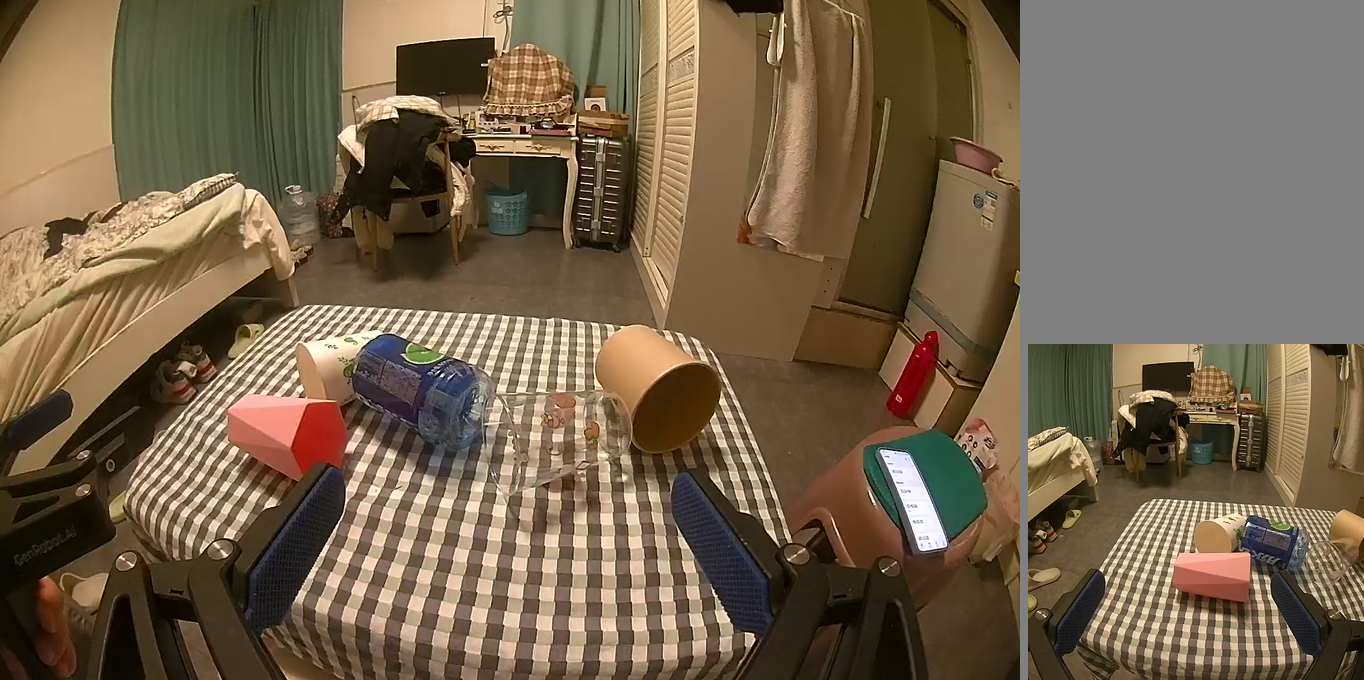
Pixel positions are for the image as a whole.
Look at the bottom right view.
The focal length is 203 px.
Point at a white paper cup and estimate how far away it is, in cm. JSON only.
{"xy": [1216, 533], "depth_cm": 30.3}
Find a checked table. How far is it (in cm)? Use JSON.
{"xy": [1194, 644], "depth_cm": 19.4}
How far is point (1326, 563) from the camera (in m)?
0.301
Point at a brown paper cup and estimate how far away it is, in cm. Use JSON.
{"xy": [1354, 533], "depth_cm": 27.9}
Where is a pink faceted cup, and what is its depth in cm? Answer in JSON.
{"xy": [1211, 576], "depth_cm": 23.4}
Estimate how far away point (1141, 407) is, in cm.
151.5
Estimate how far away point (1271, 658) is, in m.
0.170
